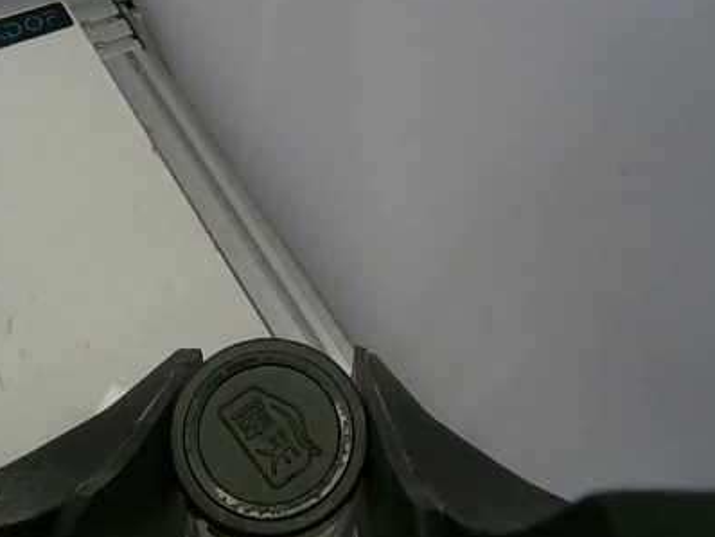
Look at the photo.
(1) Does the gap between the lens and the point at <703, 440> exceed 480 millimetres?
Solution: No.
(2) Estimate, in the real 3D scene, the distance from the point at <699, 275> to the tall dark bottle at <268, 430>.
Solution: Estimated: 232 millimetres.
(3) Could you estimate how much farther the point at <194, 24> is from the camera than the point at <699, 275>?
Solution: 299 millimetres, approximately.
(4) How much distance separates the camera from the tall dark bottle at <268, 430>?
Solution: The camera is 115 millimetres from the tall dark bottle at <268, 430>.
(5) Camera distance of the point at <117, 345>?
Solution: Roughly 512 millimetres.
